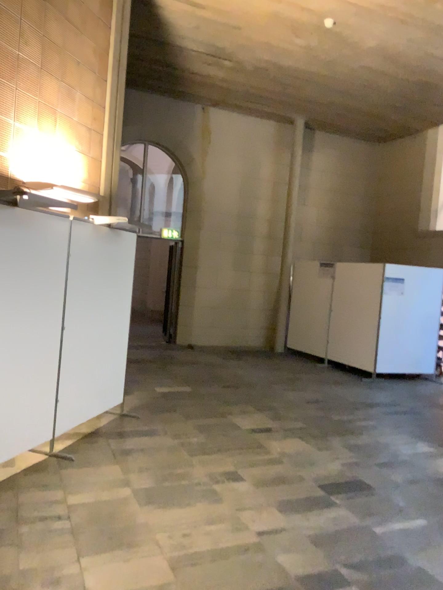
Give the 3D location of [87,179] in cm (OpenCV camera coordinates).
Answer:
(-123, -101, 450)

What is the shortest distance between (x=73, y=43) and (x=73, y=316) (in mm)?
2306

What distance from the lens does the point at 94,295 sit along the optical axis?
4.39 metres

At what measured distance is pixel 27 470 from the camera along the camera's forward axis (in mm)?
3646

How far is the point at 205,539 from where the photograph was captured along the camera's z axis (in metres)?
2.94

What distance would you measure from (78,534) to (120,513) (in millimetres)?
339

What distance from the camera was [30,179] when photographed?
3752mm

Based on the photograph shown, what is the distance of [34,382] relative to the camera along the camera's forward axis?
364 centimetres

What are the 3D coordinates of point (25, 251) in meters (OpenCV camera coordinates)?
(-1.37, -0.26, 3.44)

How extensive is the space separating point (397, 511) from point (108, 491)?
2.08 metres

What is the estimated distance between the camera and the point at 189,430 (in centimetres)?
486

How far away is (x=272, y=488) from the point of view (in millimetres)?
3723

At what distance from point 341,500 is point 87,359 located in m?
2.41

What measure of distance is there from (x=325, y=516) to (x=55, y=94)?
3807 mm

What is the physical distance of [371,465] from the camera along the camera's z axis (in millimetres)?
4363

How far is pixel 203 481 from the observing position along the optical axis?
375 centimetres

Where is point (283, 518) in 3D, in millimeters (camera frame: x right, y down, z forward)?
(424, 1546, 3275)

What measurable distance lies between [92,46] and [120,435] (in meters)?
3.60
